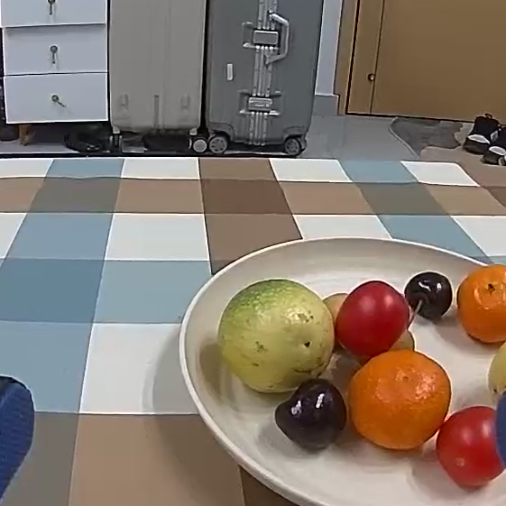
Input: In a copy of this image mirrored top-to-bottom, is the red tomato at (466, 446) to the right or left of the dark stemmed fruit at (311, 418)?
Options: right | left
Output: right
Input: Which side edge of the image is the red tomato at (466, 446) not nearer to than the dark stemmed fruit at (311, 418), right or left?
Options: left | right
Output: left
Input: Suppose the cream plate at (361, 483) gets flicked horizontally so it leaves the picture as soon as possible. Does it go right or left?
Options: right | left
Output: right
